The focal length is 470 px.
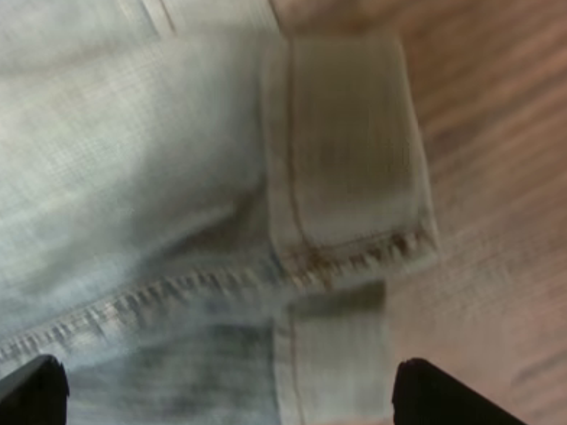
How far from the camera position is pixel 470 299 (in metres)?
0.171

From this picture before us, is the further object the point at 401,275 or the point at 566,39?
the point at 401,275

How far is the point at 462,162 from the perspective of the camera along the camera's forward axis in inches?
6.00

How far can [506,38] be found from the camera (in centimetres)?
13.8

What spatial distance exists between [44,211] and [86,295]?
0.035m

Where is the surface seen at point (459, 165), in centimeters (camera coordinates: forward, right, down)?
(15.3, 5.4, -1.5)

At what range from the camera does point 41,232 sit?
0.534ft

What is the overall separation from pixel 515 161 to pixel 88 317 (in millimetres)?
156

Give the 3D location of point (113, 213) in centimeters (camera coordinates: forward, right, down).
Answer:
(15.9, -6.0, 0.0)

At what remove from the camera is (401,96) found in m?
0.141

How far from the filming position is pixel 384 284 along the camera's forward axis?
167 mm

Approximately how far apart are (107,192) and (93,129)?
0.073 feet

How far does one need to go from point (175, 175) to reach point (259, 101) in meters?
0.037

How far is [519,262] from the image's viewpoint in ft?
0.541

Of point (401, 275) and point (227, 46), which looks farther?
point (401, 275)

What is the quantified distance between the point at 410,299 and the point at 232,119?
8.9 cm

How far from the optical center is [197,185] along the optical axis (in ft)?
0.507

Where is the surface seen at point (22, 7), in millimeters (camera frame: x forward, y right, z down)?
(135, -81, -63)

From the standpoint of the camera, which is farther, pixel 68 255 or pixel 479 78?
pixel 68 255

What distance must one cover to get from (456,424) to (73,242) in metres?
0.138

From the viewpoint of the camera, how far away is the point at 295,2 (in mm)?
135
